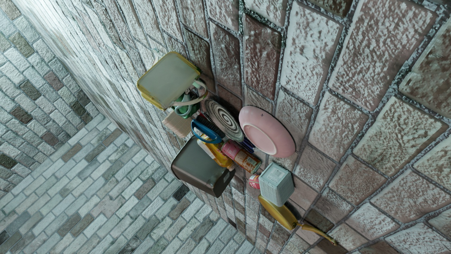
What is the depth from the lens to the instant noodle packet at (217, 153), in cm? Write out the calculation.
Opposite edges: (203, 133), (223, 167)
Actual span across the view ≈ 14.8 cm
Apparent span = √((223 - 203)² + (167 - 133)²) = 39 px
Focal length ≈ 320 px
Depth = focal length × actual span / apparent span = 320 × 14.8 / 39 = 121.4 cm
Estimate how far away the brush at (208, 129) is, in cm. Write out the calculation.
Opposite edges: (192, 120), (221, 142)
Actual span across the view ≈ 13.2 cm
Apparent span = √((221 - 192)² + (142 - 120)²) = 36 px
Depth = focal length × actual span / apparent span = 320 × 13.2 / 36 = 117.3 cm
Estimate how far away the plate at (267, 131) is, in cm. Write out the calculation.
Opposite edges: (242, 107), (290, 156)
Actual span across the view ≈ 19.1 cm
Apparent span = √((290 - 242)² + (156 - 107)²) = 69 px
Depth = focal length × actual span / apparent span = 320 × 19.1 / 69 = 88.6 cm
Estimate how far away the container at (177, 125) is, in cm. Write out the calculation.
Opposite edges: (168, 113), (190, 131)
Actual span across the view ≈ 11.8 cm
Apparent span = √((190 - 168)² + (131 - 113)²) = 28 px
Depth = focal length × actual span / apparent span = 320 × 11.8 / 28 = 134.9 cm
